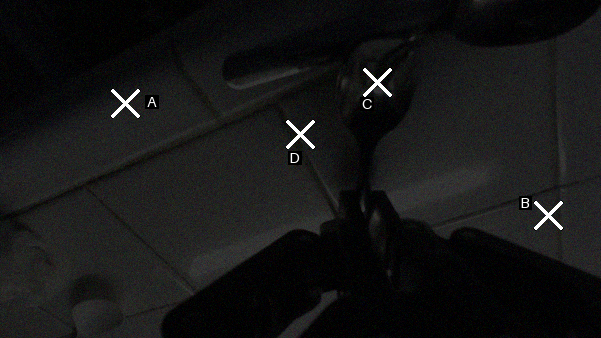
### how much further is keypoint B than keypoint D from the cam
1.3 inches

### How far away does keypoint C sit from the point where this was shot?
5.3 inches

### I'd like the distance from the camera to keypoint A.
5.9 inches

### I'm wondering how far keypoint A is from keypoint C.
4.3 inches

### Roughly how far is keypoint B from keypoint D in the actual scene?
5.9 inches

